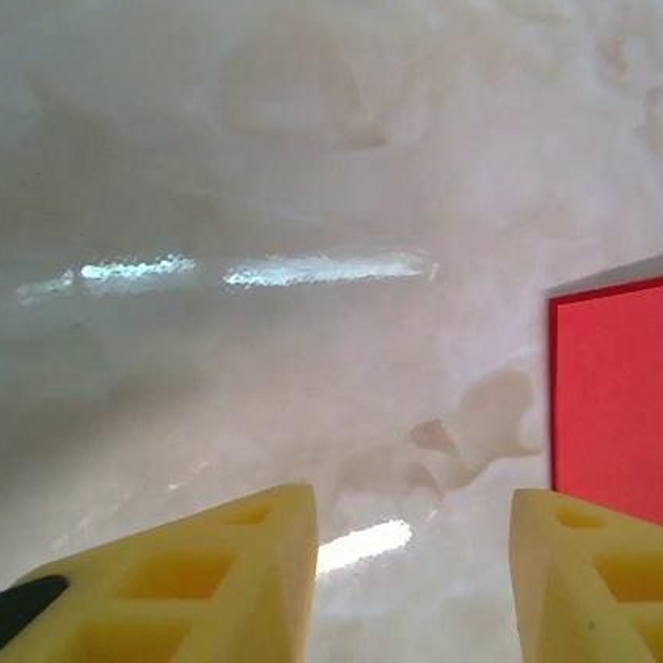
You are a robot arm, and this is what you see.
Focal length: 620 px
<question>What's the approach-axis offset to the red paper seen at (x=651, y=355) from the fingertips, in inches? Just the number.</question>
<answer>3.8</answer>
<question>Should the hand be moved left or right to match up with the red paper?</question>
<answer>right</answer>
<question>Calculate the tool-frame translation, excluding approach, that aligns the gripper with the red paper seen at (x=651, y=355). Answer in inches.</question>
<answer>right 2.9, then down 1.2</answer>
